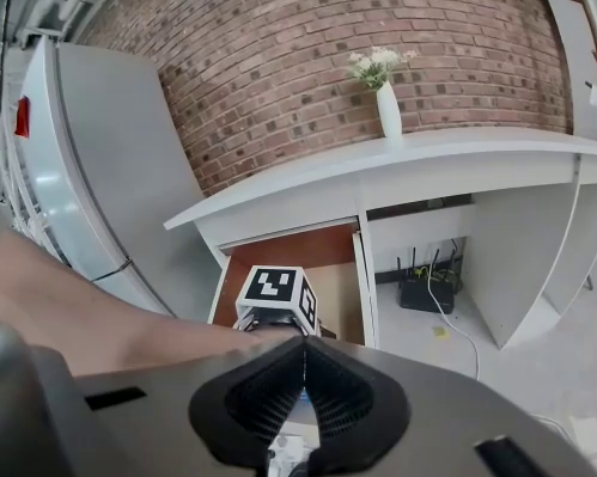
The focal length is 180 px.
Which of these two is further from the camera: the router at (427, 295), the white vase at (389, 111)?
router
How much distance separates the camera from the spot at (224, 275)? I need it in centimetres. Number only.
36.5
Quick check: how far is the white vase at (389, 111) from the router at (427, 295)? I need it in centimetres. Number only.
82.3
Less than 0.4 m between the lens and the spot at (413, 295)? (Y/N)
N
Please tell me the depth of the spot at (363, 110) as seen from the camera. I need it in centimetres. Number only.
61.4
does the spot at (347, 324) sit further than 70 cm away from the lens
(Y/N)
N
